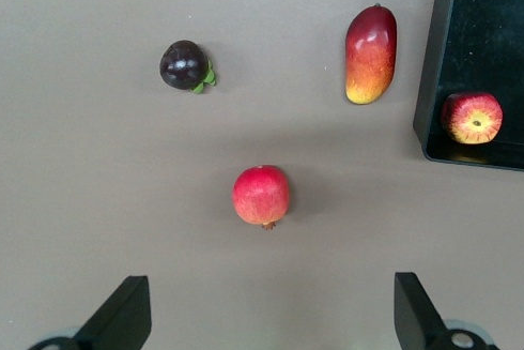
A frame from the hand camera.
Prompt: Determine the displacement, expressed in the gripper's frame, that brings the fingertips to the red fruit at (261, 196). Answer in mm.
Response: left by 41 millimeters; down by 59 millimeters; forward by 364 millimeters

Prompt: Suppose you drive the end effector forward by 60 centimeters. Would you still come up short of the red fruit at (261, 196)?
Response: no

